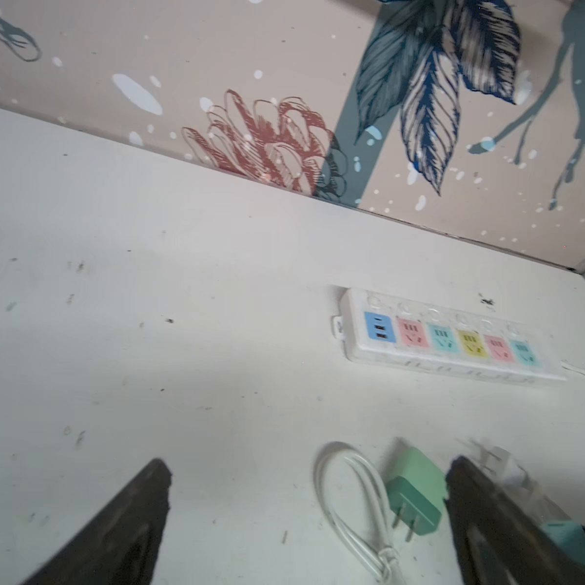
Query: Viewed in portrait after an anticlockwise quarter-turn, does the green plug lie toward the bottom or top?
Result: top
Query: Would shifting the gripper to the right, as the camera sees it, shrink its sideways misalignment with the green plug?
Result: yes
